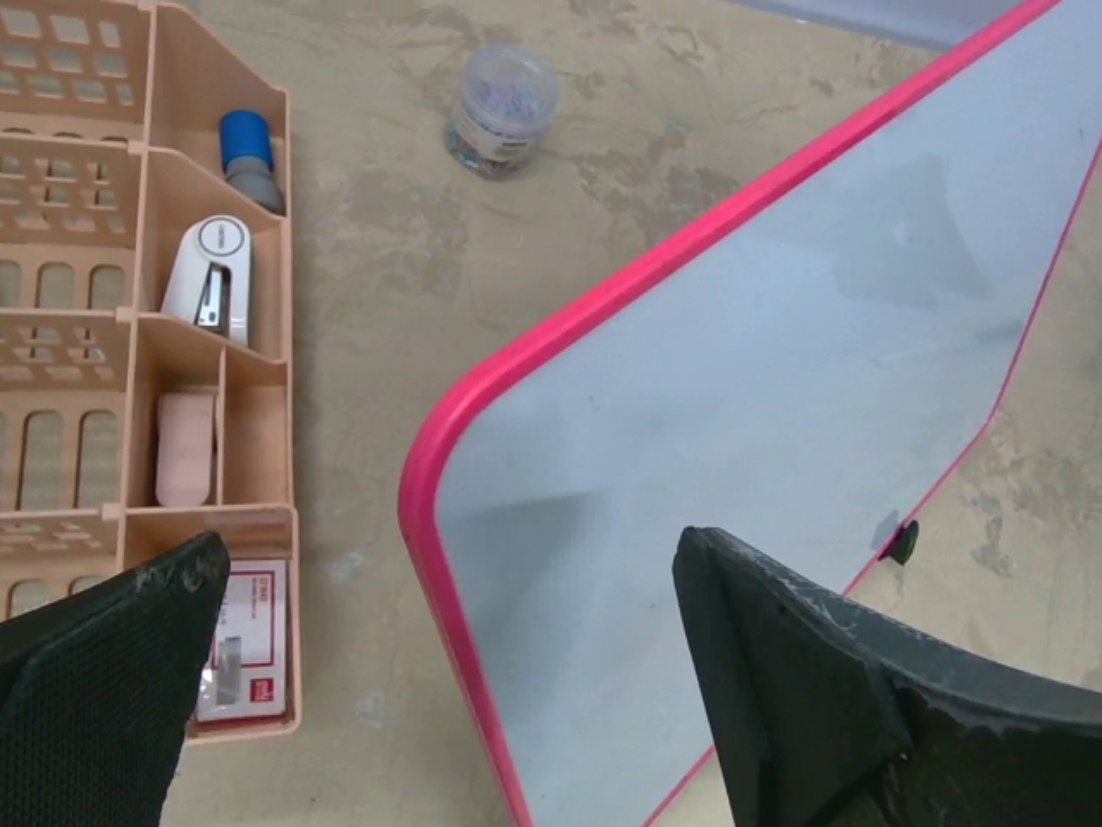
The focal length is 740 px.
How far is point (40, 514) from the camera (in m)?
0.261
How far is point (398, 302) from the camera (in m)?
0.427
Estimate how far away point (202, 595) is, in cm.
13.1
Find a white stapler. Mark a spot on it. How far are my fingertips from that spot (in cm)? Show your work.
Where the fingertips would meet: at (464, 546), depth ≈ 14.8 cm
White stapler: at (205, 297), depth ≈ 34.5 cm
Forward = object depth - fingertip depth = 34.5 - 14.8 = 19.7 cm
Right of the fingertips ≈ -13.2 cm
Down from the fingertips ≈ -8.3 cm
Straight-line distance = sqrt(forward^2 + right^2 + down^2) = sqrt(19.7^2 + (-13.2)^2 + (-8.3)^2) = 25.1 cm
